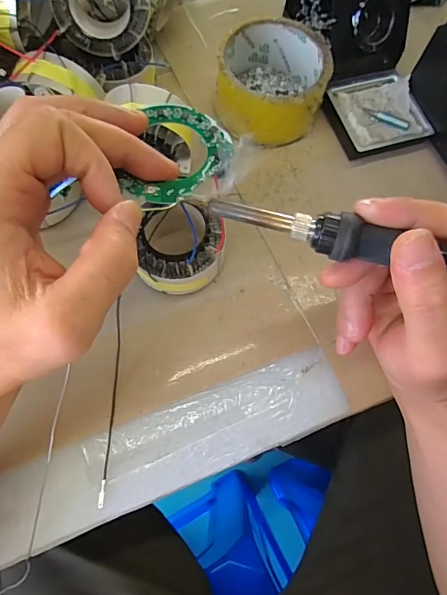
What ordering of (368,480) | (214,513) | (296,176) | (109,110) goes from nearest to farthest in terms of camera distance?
(109,110) → (296,176) → (368,480) → (214,513)

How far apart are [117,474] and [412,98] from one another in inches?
14.17

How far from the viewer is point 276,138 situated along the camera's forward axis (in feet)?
1.096

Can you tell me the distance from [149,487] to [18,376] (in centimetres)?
12.2

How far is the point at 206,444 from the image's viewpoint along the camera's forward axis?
0.870 ft

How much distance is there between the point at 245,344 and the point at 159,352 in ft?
0.190

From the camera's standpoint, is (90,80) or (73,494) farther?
(90,80)

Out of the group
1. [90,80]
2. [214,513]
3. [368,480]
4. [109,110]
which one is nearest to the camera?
[109,110]

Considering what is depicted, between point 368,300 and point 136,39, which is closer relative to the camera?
point 368,300

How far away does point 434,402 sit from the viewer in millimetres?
233

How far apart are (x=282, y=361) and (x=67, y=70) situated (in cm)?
24.3

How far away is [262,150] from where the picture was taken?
0.339 m

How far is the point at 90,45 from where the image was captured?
0.994 feet

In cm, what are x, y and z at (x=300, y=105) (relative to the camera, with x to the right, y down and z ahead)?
(5.6, -14.1, 30.5)

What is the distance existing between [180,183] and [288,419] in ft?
0.542

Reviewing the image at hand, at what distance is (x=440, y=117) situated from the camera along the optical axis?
1.066 ft

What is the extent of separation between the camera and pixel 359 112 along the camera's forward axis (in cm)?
34.0

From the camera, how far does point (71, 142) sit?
0.555 ft

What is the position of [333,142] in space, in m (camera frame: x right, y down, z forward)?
(0.091, -0.129, 0.346)

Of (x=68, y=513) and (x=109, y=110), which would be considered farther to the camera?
(x=68, y=513)

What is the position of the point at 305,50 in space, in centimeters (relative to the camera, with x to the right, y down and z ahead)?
(6.6, -19.8, 33.4)

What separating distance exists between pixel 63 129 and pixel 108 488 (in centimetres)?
20.3

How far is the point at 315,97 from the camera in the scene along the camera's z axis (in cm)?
31.2
